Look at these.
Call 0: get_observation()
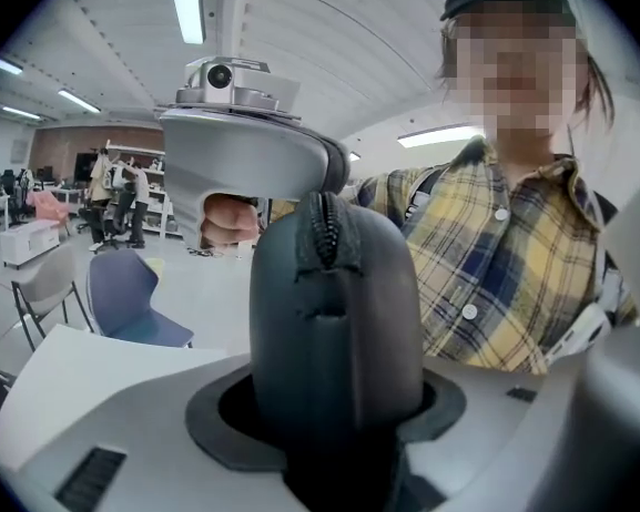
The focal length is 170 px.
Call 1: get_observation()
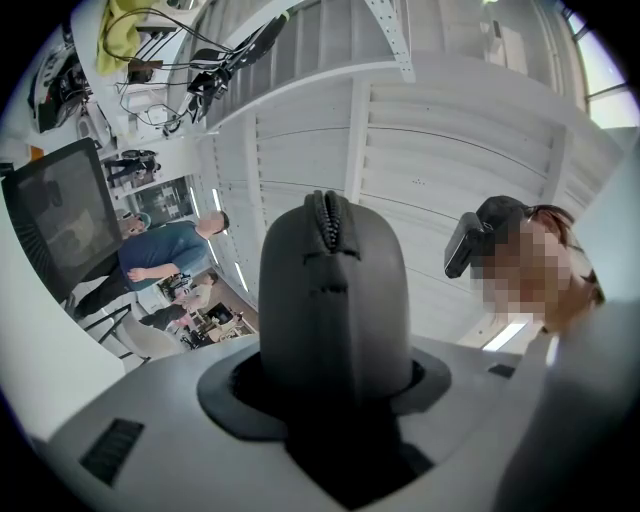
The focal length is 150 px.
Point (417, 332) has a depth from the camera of 174.0 cm.
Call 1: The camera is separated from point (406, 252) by 146.1 cm.
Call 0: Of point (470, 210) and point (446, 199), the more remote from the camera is point (446, 199).
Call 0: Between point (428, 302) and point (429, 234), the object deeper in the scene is point (429, 234).
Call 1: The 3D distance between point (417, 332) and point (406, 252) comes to 120.4 cm.
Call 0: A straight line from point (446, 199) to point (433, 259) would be 11.0 cm long.
